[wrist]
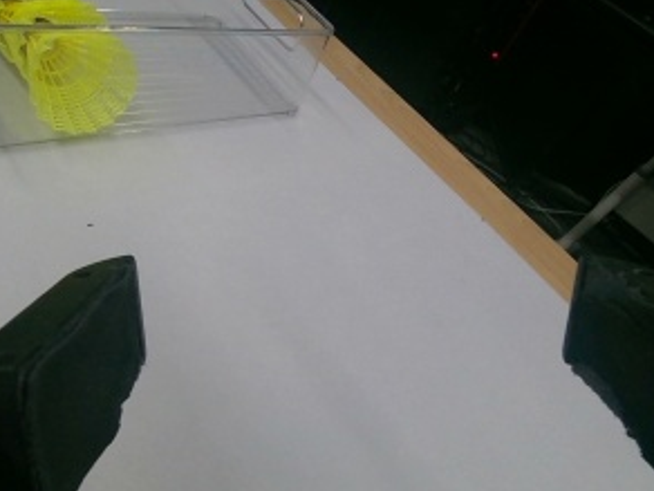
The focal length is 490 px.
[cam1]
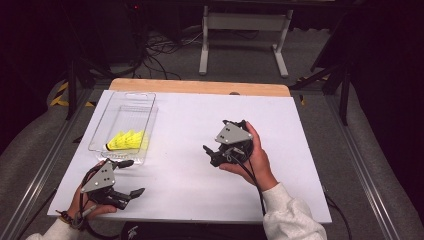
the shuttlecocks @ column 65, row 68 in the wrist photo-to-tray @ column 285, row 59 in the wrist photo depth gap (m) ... 0.092
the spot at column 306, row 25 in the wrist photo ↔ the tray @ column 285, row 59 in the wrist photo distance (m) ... 0.057
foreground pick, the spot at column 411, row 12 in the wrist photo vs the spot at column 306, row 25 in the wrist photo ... spot at column 306, row 25 in the wrist photo
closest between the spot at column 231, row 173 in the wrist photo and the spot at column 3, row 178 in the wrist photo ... spot at column 3, row 178 in the wrist photo
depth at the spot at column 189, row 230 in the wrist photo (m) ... 0.290
